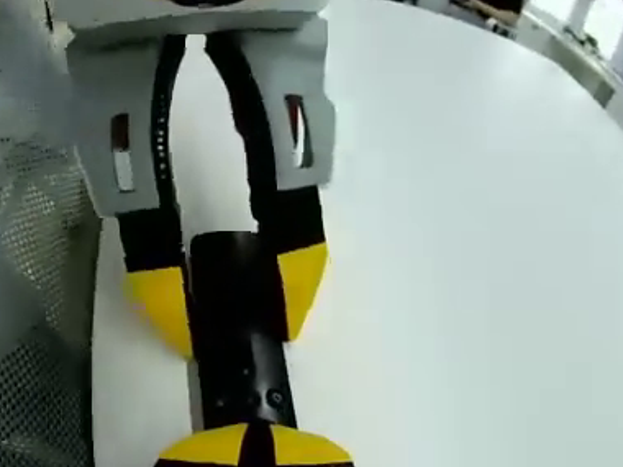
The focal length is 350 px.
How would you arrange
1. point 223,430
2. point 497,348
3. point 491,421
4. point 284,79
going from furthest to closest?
point 497,348, point 491,421, point 284,79, point 223,430

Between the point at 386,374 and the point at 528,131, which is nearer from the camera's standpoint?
the point at 386,374

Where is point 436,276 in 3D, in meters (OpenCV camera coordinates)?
(0.078, 0.025, 0.204)

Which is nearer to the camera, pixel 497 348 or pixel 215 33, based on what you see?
pixel 215 33

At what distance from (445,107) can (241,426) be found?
0.360 m

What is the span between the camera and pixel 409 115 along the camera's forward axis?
1.025ft

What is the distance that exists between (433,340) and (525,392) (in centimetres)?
7.7

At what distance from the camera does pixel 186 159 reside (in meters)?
0.222

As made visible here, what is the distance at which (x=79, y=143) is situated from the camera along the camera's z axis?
9.9 cm

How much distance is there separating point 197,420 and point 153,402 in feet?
0.072

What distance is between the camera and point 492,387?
166mm

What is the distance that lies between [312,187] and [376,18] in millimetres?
542

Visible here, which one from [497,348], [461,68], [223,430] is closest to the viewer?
[223,430]

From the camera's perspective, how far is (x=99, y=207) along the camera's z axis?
109 mm

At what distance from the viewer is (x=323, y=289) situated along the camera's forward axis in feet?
0.601

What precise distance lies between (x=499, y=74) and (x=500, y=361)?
51.8 centimetres

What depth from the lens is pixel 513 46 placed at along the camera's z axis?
0.730 meters

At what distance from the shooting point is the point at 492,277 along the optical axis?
21.4 cm

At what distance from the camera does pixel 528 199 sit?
281mm

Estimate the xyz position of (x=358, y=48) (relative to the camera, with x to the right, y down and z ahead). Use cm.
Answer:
(6.8, -23.8, 40.0)

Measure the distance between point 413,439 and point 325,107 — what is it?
6.06 inches

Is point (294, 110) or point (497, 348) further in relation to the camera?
point (497, 348)

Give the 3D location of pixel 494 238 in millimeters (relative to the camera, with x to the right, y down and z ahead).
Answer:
(139, 2, 236)
